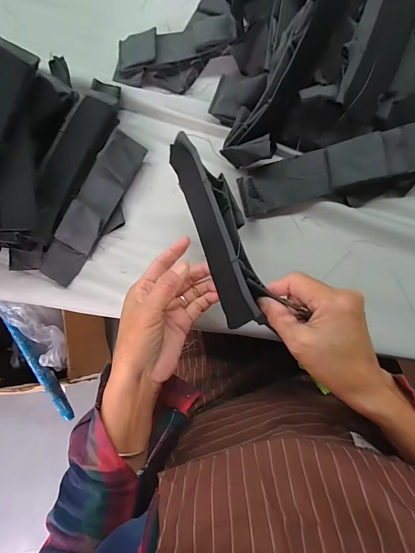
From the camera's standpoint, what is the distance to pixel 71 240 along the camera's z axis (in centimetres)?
38.9

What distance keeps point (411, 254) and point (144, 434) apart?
0.338 m

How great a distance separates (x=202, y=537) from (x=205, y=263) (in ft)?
0.735

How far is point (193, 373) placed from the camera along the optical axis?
417 millimetres

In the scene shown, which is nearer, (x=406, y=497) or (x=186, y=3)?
(x=406, y=497)

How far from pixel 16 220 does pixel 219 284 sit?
0.243 m

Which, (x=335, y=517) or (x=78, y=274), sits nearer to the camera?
(x=335, y=517)

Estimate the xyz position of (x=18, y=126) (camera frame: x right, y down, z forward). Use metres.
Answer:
(-0.208, -0.160, 0.355)

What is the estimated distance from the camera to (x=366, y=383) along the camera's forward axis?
0.786 feet

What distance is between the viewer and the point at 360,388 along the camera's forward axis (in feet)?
0.785

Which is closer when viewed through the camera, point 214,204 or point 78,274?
point 214,204

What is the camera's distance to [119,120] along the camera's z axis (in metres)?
0.424

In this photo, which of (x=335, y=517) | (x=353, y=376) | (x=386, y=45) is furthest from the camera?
(x=386, y=45)

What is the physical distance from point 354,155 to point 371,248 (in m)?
0.101

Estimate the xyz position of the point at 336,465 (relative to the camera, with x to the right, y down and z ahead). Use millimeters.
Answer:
(90, 133, 208)

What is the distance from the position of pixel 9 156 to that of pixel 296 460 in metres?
0.410

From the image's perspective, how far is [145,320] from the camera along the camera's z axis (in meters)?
0.261

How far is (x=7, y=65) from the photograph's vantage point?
0.345 meters

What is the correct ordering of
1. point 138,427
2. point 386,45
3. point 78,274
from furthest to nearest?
point 78,274, point 386,45, point 138,427

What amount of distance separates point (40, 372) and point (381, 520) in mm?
871

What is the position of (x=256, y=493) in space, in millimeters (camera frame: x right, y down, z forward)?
(32, 146, 195)

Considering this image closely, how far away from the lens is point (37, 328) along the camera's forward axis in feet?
2.872

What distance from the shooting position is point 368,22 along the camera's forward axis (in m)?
0.336
